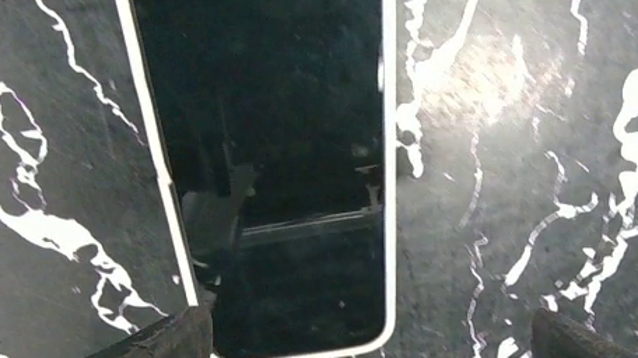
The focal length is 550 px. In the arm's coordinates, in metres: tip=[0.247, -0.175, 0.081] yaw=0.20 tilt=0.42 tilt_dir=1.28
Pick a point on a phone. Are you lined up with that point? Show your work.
Phone: at (262, 24)
Going straight down, the gripper lands at: (341, 237)
Offset right in the image: about -0.021 m
Offset up in the image: about 0.071 m
Image right, in the arm's axes = (cos(yaw), sin(yaw)) = (cos(0.20), sin(0.20)) = (0.980, 0.199)
Image up, in the arm's axes = (-sin(yaw), cos(yaw)) = (-0.199, 0.980)
Move = offset right * image right + offset up * image up = -0.021 * (0.980, 0.199) + 0.071 * (-0.199, 0.980) = (-0.035, 0.065) m
Target = tip + move = (0.247, -0.175) + (-0.035, 0.065) = (0.212, -0.110) m
Distance to move = sqrt((-0.035)^2 + 0.065^2) = 0.074 m
Lined up (within 0.02 m)? 0.074 >= 0.02, so no
